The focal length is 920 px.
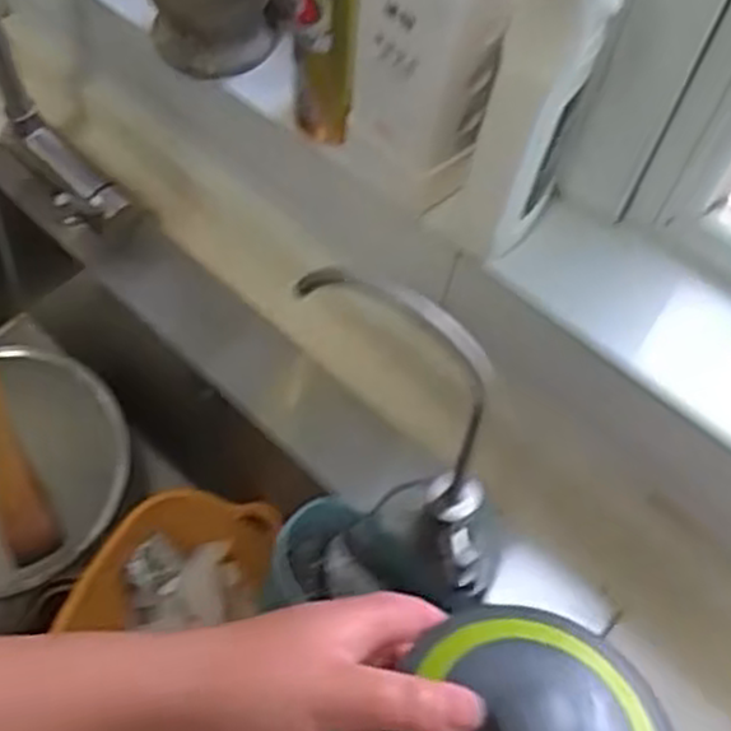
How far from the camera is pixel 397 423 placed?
2.348 feet

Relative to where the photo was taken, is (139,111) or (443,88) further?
(139,111)

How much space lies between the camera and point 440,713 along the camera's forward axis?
0.407m

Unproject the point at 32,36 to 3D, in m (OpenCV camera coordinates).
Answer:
(-0.327, -0.323, 0.833)

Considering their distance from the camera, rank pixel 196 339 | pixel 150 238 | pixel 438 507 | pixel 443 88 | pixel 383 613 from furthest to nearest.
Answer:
pixel 196 339 → pixel 150 238 → pixel 438 507 → pixel 443 88 → pixel 383 613

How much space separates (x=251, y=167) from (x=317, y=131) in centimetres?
8.5

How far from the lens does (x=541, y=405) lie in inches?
25.73

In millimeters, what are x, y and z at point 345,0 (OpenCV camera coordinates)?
(-11, -225, 538)

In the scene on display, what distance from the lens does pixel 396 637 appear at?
0.458 metres

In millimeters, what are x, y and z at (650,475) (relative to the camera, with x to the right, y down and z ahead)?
(184, 67, 651)

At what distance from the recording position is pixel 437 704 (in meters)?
0.409

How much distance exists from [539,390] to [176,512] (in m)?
0.334

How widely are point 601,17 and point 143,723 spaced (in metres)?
0.378

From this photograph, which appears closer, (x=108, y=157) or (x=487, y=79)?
(x=487, y=79)

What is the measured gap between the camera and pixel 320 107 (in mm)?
633

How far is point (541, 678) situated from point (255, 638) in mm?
122

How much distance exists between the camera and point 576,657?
1.463ft

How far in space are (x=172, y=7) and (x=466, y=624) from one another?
45.5 centimetres

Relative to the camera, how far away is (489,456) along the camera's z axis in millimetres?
671

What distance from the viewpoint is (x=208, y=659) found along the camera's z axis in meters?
0.403

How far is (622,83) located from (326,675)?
38.0cm

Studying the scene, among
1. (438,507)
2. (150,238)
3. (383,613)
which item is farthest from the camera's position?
(150,238)

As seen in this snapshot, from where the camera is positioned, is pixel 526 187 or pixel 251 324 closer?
pixel 526 187
